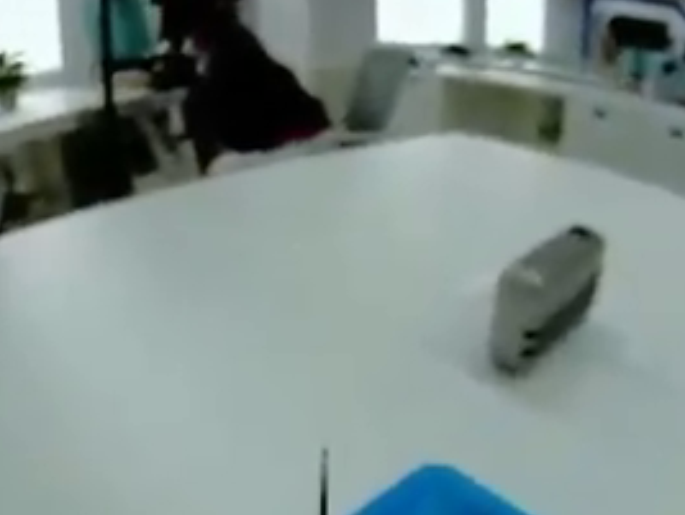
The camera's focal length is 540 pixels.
The point at 663,260 has a depth from the camera of 1.7 ft.
Of the pair the point at 39,57 and the point at 606,160, the one farther out is the point at 39,57.
Of the point at 422,119 and the point at 83,190, the more remote from the camera is the point at 422,119.
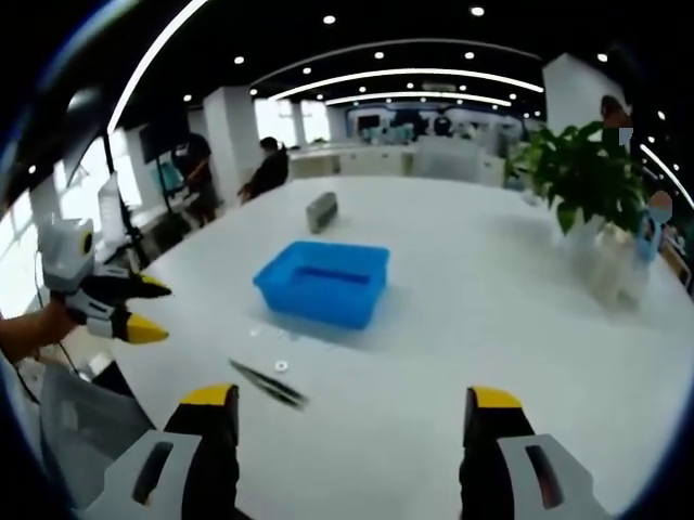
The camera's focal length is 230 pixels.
The point at 260,312 has a depth from the camera of 1.1 ft.
Of the pair the point at 396,289 and the point at 400,193, the one farther out is the point at 400,193.
Of the point at 204,270 and the point at 357,115, the more remote from the camera is the point at 357,115.
